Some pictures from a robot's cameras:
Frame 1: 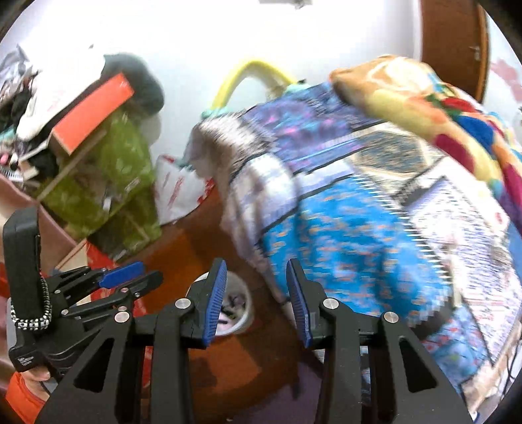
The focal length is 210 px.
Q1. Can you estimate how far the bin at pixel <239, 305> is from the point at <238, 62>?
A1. It comes to 44.6 in.

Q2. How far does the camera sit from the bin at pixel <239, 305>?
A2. Somewhere near 24.4 in.

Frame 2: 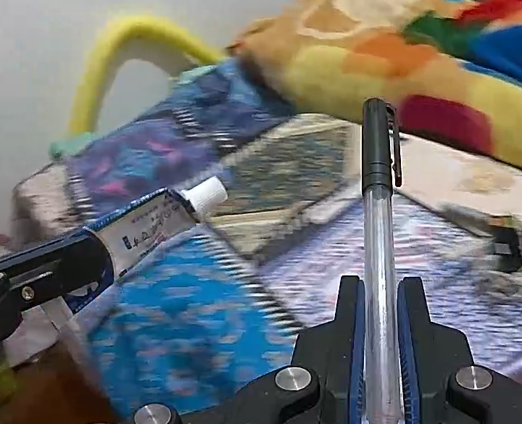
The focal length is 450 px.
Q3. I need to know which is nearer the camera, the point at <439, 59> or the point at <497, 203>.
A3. Should be the point at <497, 203>.

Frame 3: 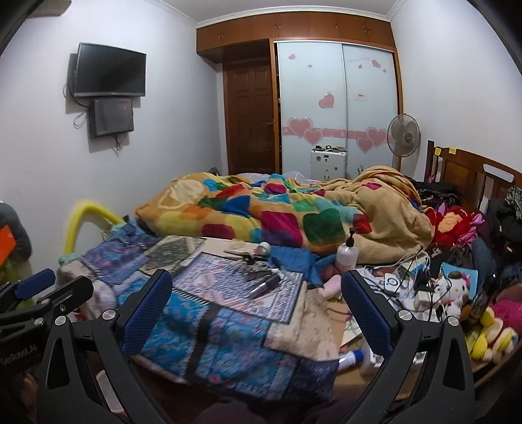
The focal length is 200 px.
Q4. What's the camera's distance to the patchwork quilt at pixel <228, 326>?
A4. It's roughly 14.4 in from the lens.

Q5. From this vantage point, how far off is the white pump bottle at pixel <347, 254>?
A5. I'd estimate 21.7 in.

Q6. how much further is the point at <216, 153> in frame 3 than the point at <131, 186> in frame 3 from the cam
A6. 58.8 in, approximately.

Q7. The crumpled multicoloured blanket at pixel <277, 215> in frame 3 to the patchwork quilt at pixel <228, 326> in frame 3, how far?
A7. Straight line: 17.8 in.

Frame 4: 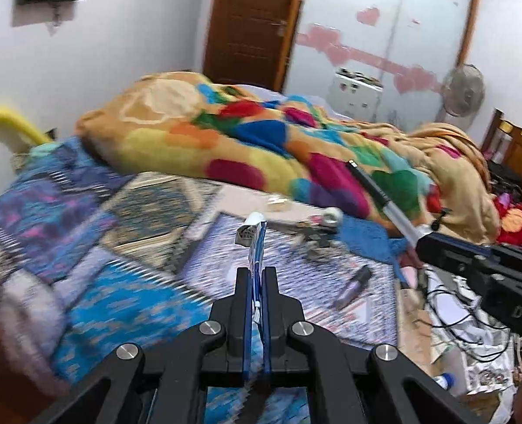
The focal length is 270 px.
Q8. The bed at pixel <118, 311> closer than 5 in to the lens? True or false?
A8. false

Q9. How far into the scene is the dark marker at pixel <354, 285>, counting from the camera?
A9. About 14.2 in.

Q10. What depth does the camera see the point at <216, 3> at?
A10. It's 84.8 in away.

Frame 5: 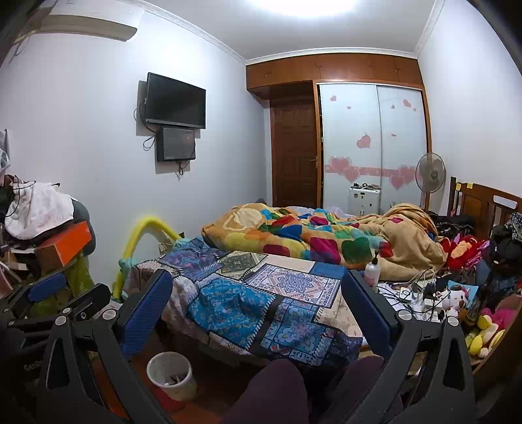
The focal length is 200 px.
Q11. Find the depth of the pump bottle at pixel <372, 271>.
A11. That's 27.2 in.

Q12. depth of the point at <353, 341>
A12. Looks like 17.4 in.

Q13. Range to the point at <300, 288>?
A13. About 25.7 in.

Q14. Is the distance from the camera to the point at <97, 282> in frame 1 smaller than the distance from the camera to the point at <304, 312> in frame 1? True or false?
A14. false

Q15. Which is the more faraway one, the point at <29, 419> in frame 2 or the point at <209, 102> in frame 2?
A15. The more distant is the point at <29, 419> in frame 2.

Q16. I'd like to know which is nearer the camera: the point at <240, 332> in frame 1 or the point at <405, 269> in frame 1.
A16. That would be the point at <405, 269> in frame 1.

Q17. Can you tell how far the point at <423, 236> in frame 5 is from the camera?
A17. Around 29.6 in.

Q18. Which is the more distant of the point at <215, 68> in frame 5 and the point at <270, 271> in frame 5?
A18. It would be the point at <215, 68> in frame 5.

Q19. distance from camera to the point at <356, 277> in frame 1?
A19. The camera is 10.0 in from the point at <356, 277> in frame 1.

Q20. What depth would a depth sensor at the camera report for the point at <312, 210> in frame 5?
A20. Somewhere near 64.2 in.

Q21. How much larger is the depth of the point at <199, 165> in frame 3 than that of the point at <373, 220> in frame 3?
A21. Approximately 73.7 in.

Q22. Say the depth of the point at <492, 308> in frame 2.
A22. That's 12.3 in.

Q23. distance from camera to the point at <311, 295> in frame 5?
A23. The depth is 23.7 in.

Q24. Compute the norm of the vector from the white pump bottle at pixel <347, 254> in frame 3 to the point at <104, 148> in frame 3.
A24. Somewhere around 64.2 in.

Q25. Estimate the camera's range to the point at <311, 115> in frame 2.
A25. 24.5 in, roughly.

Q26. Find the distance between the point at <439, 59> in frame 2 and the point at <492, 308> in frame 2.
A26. About 15.0 in apart.

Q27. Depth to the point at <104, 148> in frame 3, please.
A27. Depth: 44.0 in.

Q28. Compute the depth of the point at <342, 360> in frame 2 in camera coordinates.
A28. That's 3.3 in.

